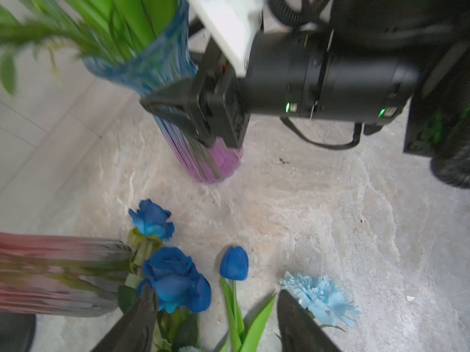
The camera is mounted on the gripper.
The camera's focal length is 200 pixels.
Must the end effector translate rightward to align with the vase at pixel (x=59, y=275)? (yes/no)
no

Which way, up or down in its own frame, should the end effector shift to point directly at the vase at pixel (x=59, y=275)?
down

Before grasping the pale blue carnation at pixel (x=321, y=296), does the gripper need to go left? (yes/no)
no

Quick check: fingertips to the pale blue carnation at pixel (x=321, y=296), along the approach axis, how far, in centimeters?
6.1cm

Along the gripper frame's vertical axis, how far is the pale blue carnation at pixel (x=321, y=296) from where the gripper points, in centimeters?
down: 9.1cm

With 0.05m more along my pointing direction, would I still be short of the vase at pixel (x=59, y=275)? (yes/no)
yes

